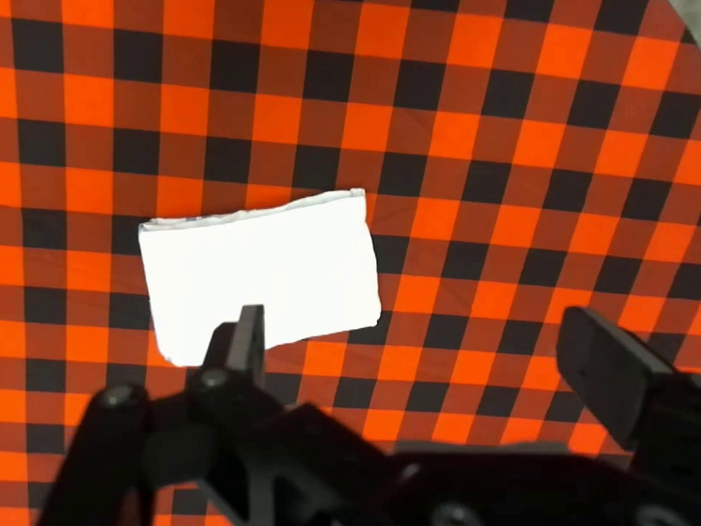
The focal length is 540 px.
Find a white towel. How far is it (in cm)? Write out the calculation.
Location: (283, 258)
Edge pixels: (150, 296), (375, 260)
Size in pixels = sqrt((375 - 150)^2 + (296 - 260)^2) = 228 px
Actual size ≈ 22.4 cm
Depth = focal length * actual size / size in pixels = 540 * 22.4 / 228 = 53.1 cm
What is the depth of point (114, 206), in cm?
49.9
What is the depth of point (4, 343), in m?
0.543
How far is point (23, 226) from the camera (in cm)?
50.2
